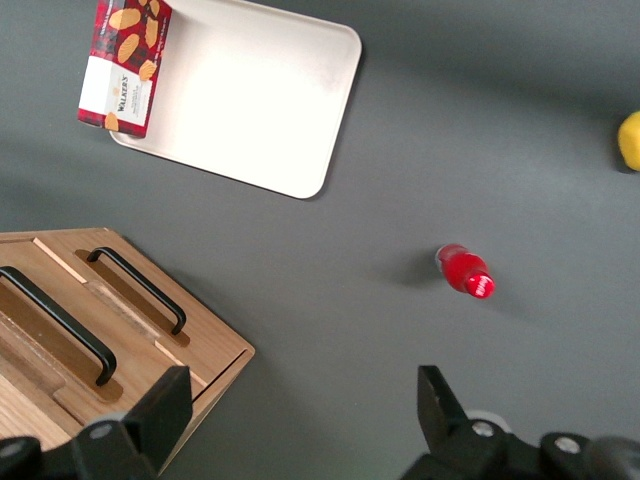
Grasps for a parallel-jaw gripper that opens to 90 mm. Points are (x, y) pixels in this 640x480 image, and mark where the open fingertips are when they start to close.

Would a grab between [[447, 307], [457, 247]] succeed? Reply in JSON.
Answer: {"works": false, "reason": "slips"}

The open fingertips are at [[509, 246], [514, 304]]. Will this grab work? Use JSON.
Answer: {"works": false, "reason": "misses"}

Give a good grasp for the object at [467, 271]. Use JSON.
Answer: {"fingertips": [[447, 292], [502, 264]]}

